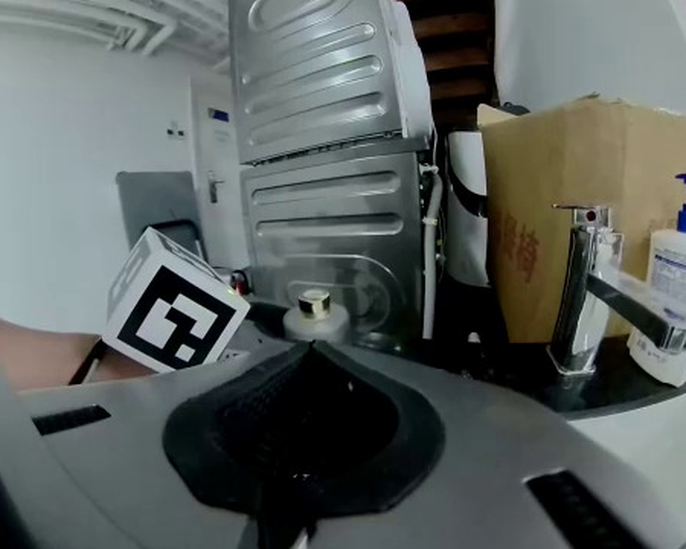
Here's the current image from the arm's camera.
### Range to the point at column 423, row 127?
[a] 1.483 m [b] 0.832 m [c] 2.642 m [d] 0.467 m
d

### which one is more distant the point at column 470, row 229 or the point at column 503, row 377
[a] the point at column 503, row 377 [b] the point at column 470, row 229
b

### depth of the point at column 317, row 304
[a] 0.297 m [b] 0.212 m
b

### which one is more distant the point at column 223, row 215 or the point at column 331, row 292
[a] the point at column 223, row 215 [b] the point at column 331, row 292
a

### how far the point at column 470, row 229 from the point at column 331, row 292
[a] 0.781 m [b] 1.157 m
a

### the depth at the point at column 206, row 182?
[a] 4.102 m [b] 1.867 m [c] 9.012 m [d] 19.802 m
b

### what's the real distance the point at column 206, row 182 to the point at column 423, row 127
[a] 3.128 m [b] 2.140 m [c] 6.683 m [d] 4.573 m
b

